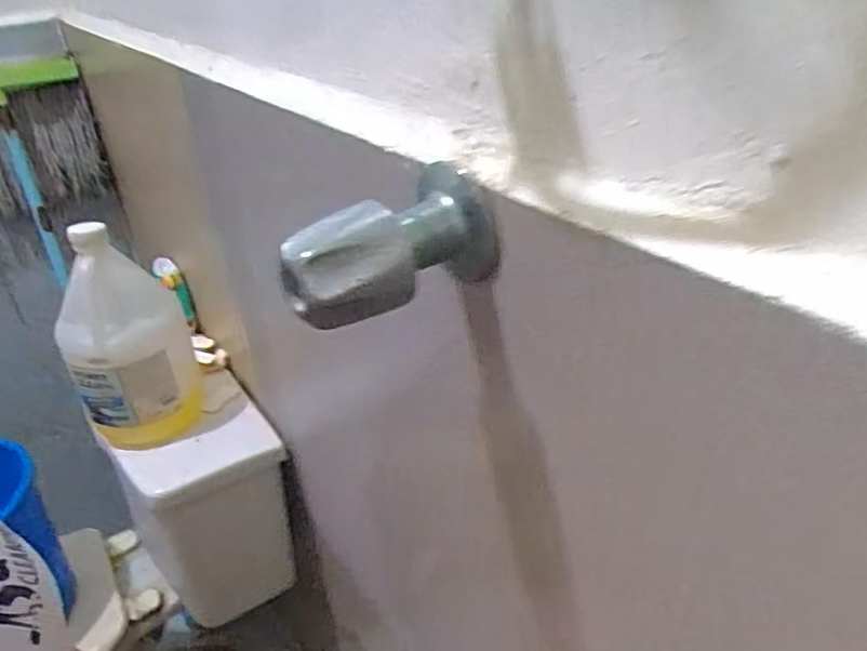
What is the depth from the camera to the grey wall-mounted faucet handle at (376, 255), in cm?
34.9
